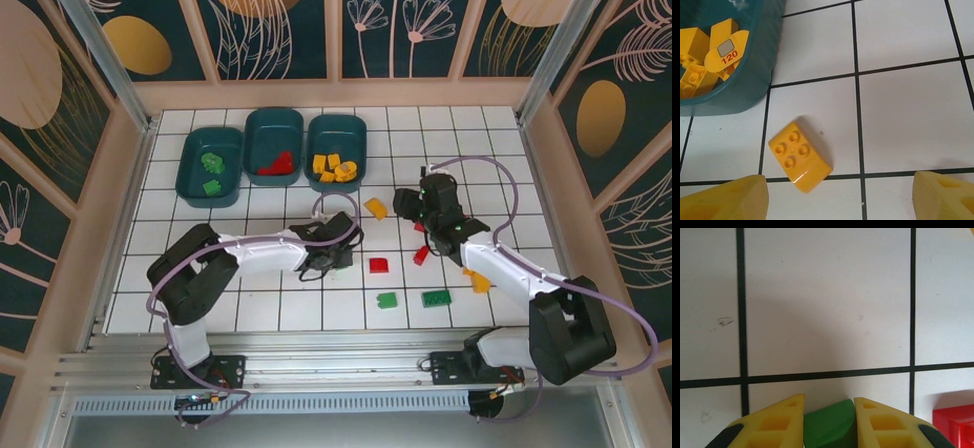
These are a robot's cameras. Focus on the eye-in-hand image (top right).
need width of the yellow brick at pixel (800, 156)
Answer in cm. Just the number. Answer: 3.2
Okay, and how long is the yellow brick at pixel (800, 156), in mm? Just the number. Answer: 58
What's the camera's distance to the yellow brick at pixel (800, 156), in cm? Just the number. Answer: 22.1
